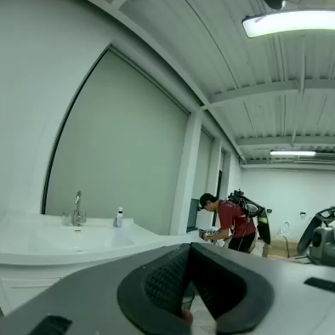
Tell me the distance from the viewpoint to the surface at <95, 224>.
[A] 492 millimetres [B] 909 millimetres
[B]
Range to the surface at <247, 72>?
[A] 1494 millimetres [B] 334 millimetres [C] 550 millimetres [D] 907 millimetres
[A]
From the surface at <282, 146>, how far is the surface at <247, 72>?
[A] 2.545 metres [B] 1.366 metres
[A]
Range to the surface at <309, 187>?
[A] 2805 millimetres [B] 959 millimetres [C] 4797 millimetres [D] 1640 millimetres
[A]
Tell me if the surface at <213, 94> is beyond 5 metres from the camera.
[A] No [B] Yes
[A]
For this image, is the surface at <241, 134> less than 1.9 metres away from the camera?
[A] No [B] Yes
[A]
